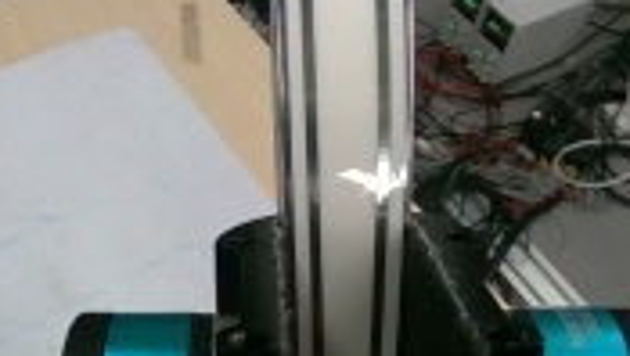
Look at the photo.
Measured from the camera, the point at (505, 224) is 4.2ft away.
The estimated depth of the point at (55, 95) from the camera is 1.6ft.
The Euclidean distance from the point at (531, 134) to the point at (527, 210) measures 0.6ft.
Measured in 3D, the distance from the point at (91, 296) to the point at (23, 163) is 0.3ft.
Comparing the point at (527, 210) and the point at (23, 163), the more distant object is the point at (527, 210).
